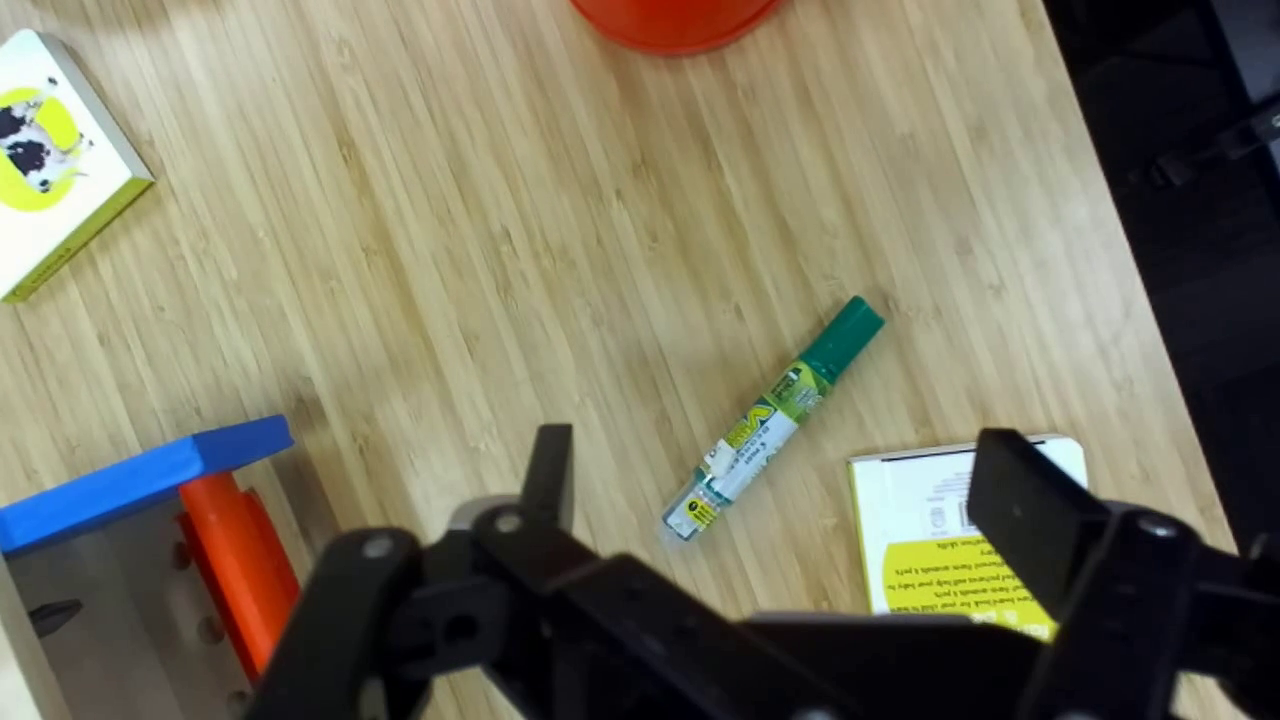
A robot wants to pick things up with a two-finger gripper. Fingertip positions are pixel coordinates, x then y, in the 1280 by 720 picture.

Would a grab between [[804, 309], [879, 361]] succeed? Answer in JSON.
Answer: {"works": false, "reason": "off_balance"}

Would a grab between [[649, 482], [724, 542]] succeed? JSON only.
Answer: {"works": false, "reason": "off_balance"}

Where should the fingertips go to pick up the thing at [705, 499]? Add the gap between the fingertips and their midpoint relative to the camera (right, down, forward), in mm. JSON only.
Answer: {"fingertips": [[723, 395], [798, 458]], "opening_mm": 43, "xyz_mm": [53, 28, 322]}

